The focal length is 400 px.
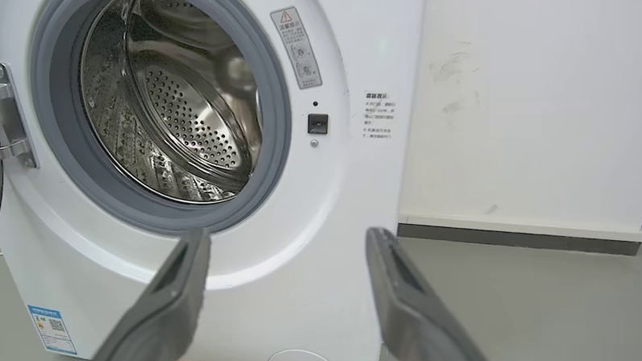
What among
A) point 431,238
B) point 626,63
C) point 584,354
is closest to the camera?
point 584,354

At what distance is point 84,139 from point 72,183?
0.222 feet

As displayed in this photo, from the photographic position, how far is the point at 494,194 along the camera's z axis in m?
1.082

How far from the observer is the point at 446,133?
1.036 meters

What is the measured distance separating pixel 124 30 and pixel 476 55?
2.513 ft

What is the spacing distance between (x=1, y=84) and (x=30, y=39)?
0.078 meters

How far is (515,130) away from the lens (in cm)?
101.4

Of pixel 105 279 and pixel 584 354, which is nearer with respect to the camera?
pixel 105 279

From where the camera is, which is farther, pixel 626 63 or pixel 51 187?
pixel 626 63

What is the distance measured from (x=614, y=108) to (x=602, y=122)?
36 mm

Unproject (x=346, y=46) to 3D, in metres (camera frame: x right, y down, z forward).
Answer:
(0.023, -0.130, 0.406)

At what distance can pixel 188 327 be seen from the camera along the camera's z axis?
0.085 meters

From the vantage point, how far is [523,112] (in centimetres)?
99.6

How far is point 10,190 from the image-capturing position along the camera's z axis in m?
0.544

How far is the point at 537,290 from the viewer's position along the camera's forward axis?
96.5 cm

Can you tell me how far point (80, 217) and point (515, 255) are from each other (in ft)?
3.386

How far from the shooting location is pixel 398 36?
396 millimetres

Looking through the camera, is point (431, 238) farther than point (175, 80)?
Yes

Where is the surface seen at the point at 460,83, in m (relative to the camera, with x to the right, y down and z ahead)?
(0.320, -0.224, 0.986)

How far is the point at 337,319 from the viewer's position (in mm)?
549

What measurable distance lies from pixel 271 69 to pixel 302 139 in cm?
8.4

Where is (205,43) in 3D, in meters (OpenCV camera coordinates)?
(-0.238, -0.279, 0.816)

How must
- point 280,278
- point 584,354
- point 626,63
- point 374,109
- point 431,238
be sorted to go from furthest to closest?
point 431,238
point 626,63
point 584,354
point 280,278
point 374,109
